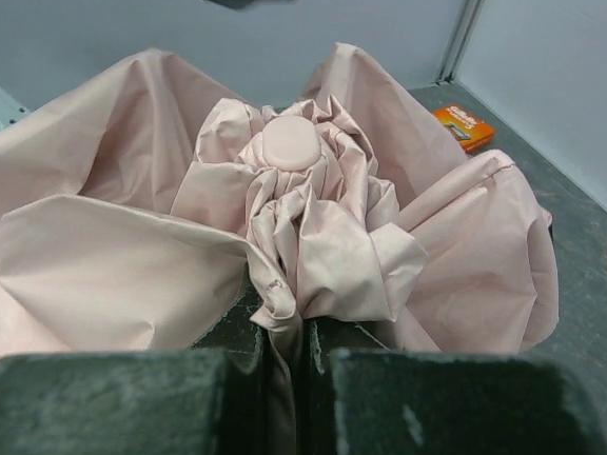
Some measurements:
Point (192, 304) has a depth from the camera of 11.3 centimetres.
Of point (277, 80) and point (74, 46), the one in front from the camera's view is point (74, 46).
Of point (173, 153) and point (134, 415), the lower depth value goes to point (134, 415).
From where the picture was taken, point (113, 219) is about 12.5 centimetres away.
